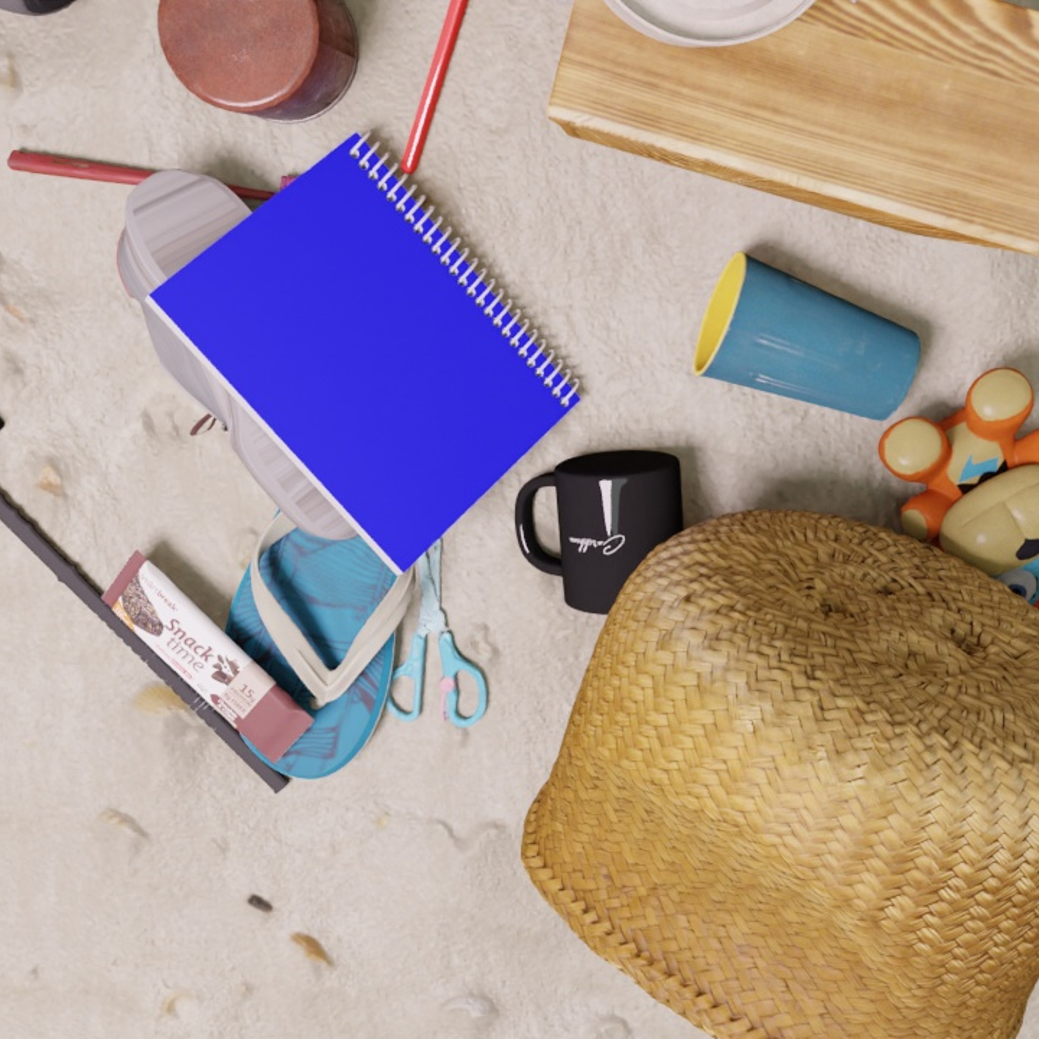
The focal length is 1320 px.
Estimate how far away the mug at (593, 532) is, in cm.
83.8
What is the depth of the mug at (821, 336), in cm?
80.5
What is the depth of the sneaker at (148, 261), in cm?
80.5
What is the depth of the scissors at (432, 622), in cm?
88.8
